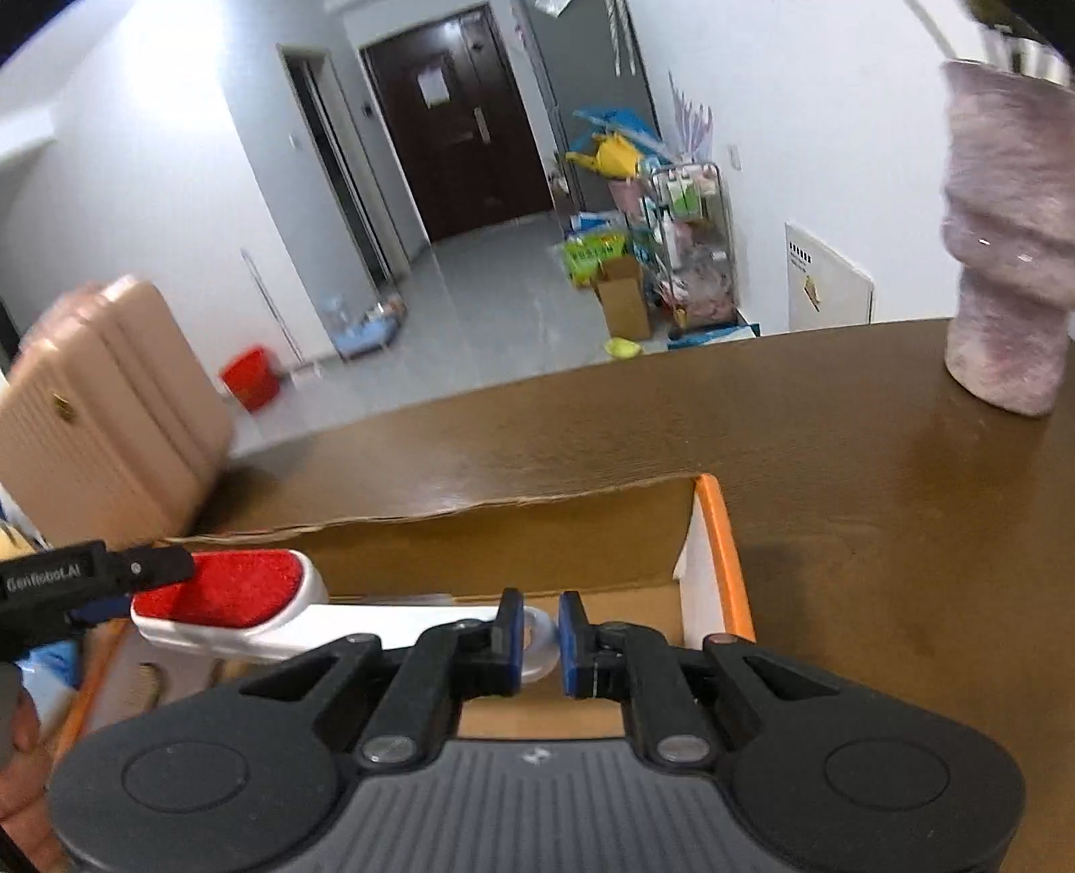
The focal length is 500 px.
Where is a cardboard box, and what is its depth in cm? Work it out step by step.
Position in the image: (617, 286)
Opposite edges: (600, 302), (644, 296)
Span in the image = √((644 - 600)² + (302 - 296)²) = 44 px
True span ≈ 17.1 cm
Depth = focal length × true span / span in the image = 500 × 17.1 / 44 = 194.3 cm
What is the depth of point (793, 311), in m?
1.152
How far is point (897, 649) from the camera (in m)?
0.174
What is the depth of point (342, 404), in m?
2.303
